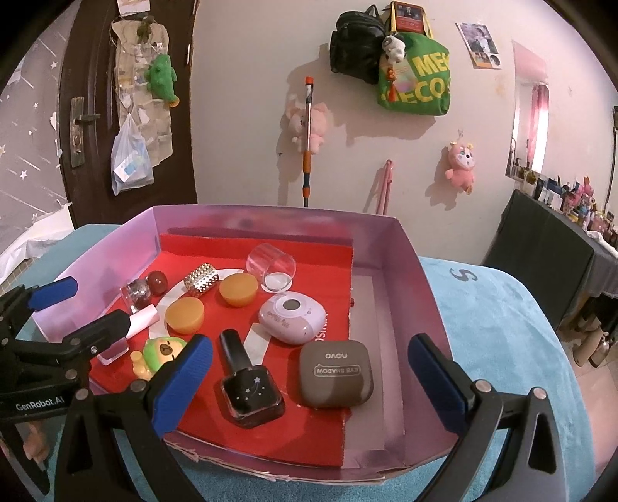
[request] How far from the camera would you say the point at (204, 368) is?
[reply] Its depth is about 0.097 m.
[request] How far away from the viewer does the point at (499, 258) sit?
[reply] Somewhere near 1.035 m.
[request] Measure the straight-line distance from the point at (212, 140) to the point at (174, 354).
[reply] They're about 1.282 m apart.
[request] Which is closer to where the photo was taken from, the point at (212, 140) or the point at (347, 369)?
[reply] The point at (347, 369), I think.
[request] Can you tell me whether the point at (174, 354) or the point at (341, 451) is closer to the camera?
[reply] Closer: the point at (341, 451)
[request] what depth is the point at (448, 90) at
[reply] Roughly 0.642 m.
